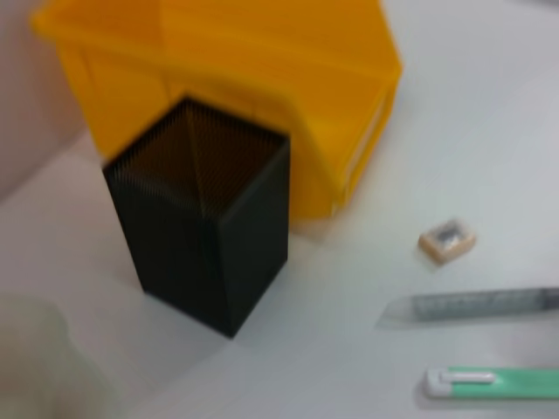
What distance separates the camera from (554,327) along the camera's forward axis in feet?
1.146

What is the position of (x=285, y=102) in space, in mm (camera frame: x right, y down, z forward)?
(7, -65, 314)

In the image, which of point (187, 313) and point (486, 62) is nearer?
point (187, 313)

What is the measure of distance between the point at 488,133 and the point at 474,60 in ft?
0.400

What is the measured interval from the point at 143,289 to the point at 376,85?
0.245 m

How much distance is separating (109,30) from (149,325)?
237mm

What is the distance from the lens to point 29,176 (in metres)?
0.451

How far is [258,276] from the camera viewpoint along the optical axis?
34.5 centimetres

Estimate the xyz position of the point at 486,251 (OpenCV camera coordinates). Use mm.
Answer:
(156, 29, 393)

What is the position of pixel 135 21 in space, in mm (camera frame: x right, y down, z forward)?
(-115, -159, 447)

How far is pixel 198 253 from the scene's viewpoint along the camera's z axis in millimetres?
293

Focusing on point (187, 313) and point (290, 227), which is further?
point (290, 227)

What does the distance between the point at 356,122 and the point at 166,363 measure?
0.253m

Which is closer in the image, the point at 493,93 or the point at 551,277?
the point at 551,277

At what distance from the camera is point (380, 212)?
0.421m

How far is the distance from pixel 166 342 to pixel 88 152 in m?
0.209

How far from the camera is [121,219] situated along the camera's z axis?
31.3 cm

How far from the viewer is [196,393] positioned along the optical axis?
0.322 meters

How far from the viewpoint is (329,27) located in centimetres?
43.1

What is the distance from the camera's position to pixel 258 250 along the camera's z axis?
32.7 cm

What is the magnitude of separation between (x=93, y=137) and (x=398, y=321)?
280 mm

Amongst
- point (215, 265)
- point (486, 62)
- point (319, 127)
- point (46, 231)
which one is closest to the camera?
point (215, 265)

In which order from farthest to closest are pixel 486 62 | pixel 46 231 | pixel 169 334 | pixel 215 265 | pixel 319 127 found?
pixel 486 62 → pixel 319 127 → pixel 46 231 → pixel 169 334 → pixel 215 265
